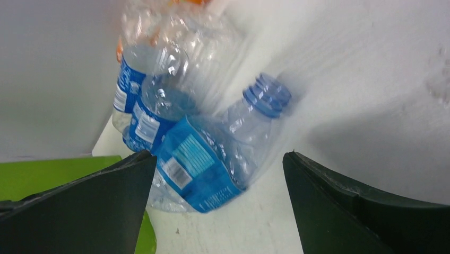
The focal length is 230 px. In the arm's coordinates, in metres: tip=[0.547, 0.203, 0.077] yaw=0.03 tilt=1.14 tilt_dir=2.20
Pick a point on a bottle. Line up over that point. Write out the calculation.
Bottle: at (213, 150)
Where the gripper would land: (275, 148)
Gap right in the image ≈ -0.053 m
Gap up in the image ≈ -0.005 m
Image right, in the arm's axes = (cos(yaw), sin(yaw)) = (cos(0.03), sin(0.03)) = (1.000, 0.030)
Image up, in the arm's axes = (-sin(yaw), cos(yaw)) = (-0.030, 1.000)
Move = gap right · image right + gap up · image up = -0.053 · (1.000, 0.030) + (-0.005) · (-0.030, 1.000) = (-0.053, -0.007) m
New position = tip + move = (0.547, 0.203) + (-0.053, -0.007) = (0.494, 0.196) m
Length of the move = √((-0.053)² + (-0.007)²) = 0.053 m
Lined up already (within 0.02 m)? 0.053 ≥ 0.02, so no
